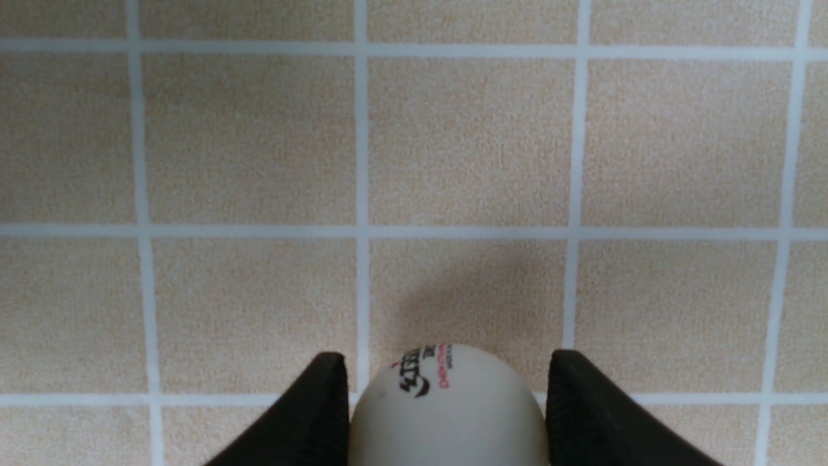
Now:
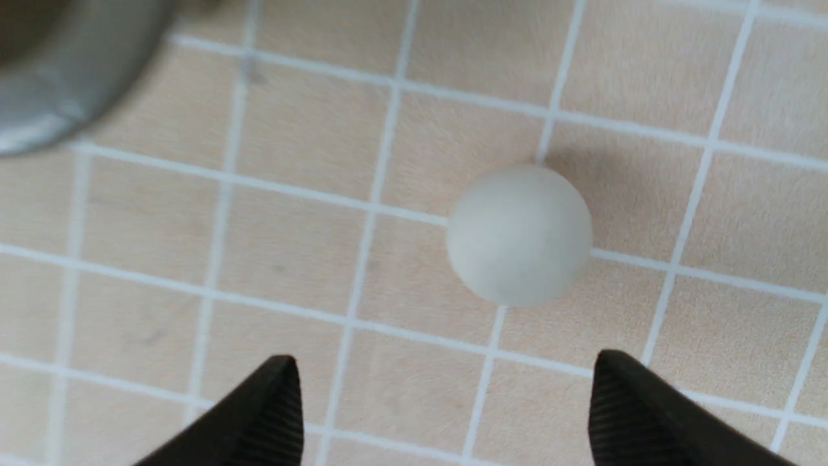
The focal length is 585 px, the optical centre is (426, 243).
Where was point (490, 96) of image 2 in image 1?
hidden
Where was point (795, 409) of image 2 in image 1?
out of view
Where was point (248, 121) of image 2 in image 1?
out of view
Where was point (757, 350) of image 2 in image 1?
out of view
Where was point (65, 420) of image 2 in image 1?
out of view
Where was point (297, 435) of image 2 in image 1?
on the gripper
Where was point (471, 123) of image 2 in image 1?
hidden
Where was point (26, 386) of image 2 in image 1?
out of view
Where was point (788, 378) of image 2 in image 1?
out of view
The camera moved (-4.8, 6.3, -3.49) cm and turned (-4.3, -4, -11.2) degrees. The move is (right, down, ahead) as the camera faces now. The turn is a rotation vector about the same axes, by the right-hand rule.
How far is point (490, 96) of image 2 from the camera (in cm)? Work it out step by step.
Same point in image 1: hidden, so can't triangulate
Estimated depth ≈ 17.9 cm
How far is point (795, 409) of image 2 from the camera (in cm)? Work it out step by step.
Same point in image 1: out of view, so can't triangulate
Estimated depth ≈ 19.0 cm
